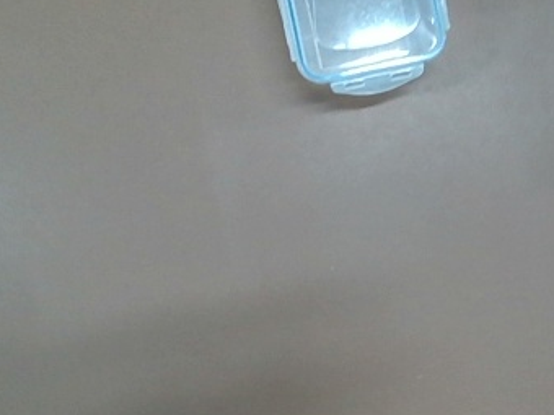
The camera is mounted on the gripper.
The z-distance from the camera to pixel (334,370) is 62 centimeters.
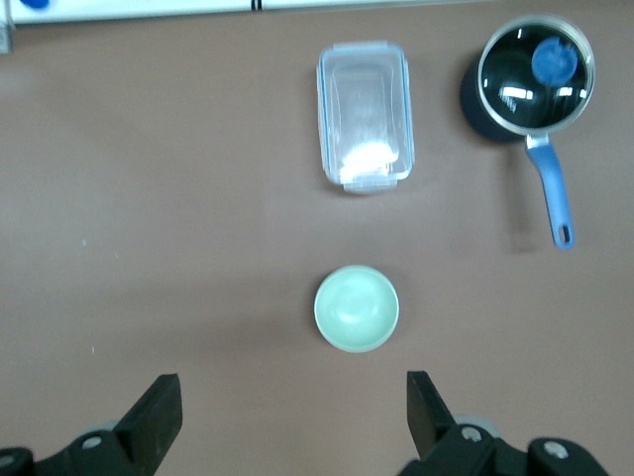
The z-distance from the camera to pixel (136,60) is 64 centimeters.
